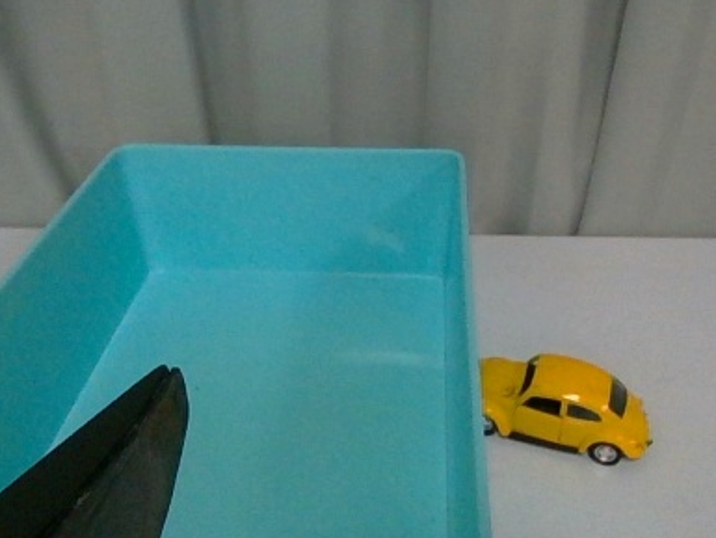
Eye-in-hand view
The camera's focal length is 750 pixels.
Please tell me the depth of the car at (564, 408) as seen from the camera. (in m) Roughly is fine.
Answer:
The camera sees the car at (564, 408) at a depth of 0.40 m.
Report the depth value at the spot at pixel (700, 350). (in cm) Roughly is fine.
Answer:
Measured from the camera, the spot at pixel (700, 350) is 49 cm away.
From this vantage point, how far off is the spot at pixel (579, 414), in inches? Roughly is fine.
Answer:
The z-distance from the camera to the spot at pixel (579, 414) is 16 in.
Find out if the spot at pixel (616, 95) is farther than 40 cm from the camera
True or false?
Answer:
True
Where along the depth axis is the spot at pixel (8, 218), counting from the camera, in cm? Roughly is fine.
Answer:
From where the picture was taken, the spot at pixel (8, 218) is about 62 cm away.
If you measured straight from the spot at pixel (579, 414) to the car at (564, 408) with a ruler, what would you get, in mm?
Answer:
distance from the spot at pixel (579, 414) to the car at (564, 408) is roughly 8 mm
